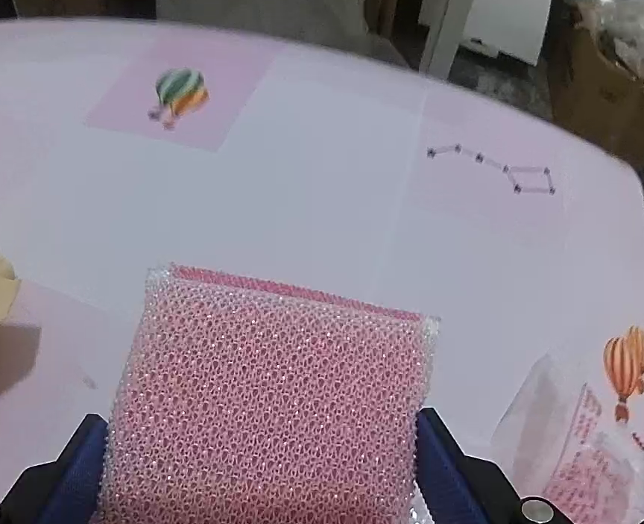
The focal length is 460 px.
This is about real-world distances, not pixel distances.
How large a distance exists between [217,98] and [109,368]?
0.488ft

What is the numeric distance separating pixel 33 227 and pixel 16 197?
0.083 ft

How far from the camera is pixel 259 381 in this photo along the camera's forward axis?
0.347 feet

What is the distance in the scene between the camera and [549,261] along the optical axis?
0.19m

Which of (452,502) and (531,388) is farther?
(531,388)

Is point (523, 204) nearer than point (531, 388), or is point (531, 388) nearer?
point (531, 388)

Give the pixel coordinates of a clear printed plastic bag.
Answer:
(581,448)

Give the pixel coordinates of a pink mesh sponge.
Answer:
(259, 454)

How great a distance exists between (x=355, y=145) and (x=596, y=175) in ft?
0.47

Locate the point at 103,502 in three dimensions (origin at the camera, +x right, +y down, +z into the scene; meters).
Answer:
(-0.048, 0.054, 0.085)

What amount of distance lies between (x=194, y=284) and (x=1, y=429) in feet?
0.29

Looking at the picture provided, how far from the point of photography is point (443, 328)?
0.16 meters

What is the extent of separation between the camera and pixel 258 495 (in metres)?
0.09

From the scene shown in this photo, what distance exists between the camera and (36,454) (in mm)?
118

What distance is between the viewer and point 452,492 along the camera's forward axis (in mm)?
83

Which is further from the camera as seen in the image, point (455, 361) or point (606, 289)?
point (606, 289)

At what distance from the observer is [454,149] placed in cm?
21.9

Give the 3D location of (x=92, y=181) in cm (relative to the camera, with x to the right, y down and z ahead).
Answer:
(-10.1, -3.8, 18.6)

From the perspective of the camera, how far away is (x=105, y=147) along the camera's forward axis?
7.87 inches
